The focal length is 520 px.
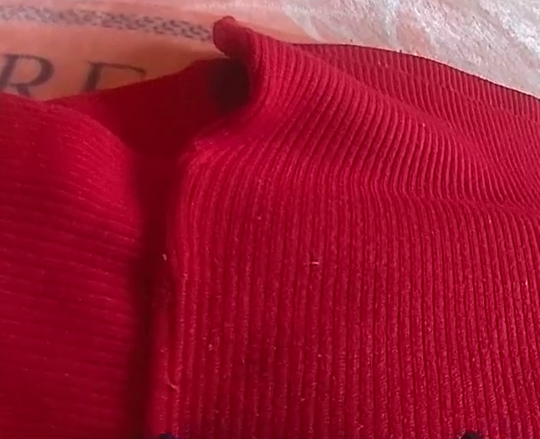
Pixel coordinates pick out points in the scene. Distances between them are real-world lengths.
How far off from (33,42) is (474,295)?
20.9 cm

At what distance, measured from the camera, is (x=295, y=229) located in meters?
0.151

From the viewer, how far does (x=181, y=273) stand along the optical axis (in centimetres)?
13.4

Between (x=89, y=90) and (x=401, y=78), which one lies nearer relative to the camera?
(x=89, y=90)

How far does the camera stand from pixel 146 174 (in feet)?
0.521

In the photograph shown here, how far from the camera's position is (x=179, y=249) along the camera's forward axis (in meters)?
0.137

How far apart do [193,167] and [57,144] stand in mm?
43

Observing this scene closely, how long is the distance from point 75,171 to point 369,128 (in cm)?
10.1

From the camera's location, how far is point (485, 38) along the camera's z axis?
31.7 centimetres

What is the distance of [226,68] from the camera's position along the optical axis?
0.199 m

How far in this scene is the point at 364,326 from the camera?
0.138 m

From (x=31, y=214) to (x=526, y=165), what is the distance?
203mm

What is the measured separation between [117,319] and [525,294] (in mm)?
128

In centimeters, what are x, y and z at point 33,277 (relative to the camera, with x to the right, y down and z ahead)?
(-6.4, 1.3, 12.7)

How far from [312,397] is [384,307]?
0.035 meters

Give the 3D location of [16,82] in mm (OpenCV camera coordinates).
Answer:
(-104, -60, 189)

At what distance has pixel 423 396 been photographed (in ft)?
0.417

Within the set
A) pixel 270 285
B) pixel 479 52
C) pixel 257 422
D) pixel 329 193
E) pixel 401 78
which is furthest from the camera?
pixel 479 52

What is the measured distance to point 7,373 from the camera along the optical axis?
114 mm

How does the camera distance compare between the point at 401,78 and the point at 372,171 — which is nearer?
the point at 372,171

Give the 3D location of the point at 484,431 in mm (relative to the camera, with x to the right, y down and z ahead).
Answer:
(58, 56, 122)

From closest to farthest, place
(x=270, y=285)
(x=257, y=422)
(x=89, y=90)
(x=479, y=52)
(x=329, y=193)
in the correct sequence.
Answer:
1. (x=257, y=422)
2. (x=270, y=285)
3. (x=329, y=193)
4. (x=89, y=90)
5. (x=479, y=52)

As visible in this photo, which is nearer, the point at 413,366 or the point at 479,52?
the point at 413,366
